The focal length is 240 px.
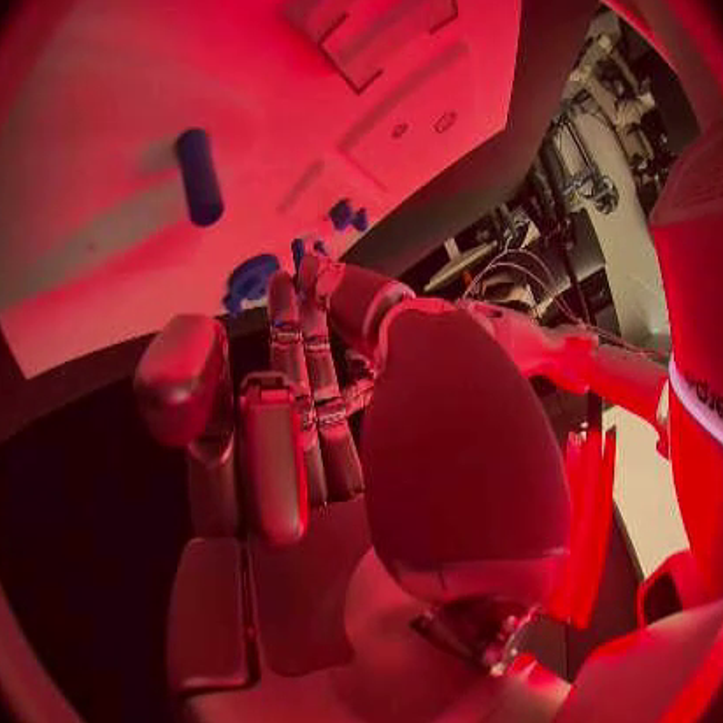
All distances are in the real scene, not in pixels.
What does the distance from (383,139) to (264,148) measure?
9.7cm

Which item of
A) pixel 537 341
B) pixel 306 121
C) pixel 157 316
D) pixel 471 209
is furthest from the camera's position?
pixel 471 209

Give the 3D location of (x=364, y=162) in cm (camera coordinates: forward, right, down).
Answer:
(17.8, 0.2, -13.9)

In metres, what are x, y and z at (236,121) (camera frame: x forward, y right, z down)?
(0.093, -0.069, -0.104)

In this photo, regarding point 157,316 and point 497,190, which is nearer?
point 157,316

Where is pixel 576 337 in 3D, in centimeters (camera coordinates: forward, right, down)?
(36.5, 44.2, -3.9)

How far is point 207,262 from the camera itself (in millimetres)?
182

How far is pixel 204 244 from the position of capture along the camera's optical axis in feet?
0.53

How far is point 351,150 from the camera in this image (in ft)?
0.52

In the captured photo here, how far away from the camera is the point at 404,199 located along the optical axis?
0.943 ft

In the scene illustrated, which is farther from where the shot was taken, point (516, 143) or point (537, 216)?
point (537, 216)

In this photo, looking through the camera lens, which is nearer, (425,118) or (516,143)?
(425,118)

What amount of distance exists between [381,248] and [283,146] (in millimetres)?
328

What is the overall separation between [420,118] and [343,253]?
219 mm

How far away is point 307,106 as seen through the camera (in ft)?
0.35

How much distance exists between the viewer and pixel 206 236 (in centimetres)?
15.5

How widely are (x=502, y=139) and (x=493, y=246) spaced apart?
4.292 feet

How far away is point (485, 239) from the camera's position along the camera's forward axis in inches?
53.40

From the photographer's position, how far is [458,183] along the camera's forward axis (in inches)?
12.54

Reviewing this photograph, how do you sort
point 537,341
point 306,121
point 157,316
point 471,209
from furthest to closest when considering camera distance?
point 471,209 > point 537,341 > point 157,316 > point 306,121

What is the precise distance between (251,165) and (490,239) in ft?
5.23

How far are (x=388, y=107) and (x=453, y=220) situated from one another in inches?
16.83

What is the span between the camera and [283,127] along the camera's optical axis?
113 millimetres
